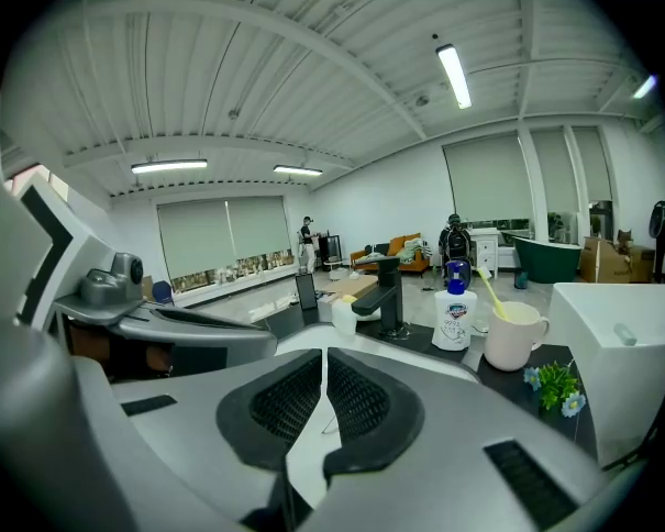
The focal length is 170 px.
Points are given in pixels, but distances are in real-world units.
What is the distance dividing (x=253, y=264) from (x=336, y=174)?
342.4cm

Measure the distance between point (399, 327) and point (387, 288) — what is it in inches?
4.29

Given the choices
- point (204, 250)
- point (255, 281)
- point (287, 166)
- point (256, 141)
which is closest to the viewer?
point (256, 141)

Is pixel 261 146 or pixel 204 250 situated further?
pixel 204 250

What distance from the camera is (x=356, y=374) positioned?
0.074m

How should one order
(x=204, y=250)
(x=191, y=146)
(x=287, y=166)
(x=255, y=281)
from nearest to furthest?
(x=191, y=146), (x=287, y=166), (x=204, y=250), (x=255, y=281)

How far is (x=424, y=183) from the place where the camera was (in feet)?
9.970

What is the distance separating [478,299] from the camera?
171.0 centimetres

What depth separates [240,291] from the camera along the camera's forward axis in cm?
391.3

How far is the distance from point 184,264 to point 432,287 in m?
5.176

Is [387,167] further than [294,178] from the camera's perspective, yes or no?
No

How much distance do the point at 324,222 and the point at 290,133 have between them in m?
2.966

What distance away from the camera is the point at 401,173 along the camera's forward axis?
3.307 metres

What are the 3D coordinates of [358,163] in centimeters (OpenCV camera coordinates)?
(67.7, -258.1, 376.6)

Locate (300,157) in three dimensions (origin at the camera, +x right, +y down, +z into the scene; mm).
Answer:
(-636, -2218, 3006)

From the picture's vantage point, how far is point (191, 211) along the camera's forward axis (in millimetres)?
3175

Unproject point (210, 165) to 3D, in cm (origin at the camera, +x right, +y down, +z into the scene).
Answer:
(-239.1, -200.3, 251.5)

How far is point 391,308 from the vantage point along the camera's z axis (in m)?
0.353

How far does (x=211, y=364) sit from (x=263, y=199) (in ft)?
16.795

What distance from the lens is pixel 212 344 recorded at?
0.073m

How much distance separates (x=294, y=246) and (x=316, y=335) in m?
4.761

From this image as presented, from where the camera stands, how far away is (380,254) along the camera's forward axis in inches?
149.91

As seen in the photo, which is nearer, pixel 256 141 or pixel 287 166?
pixel 256 141
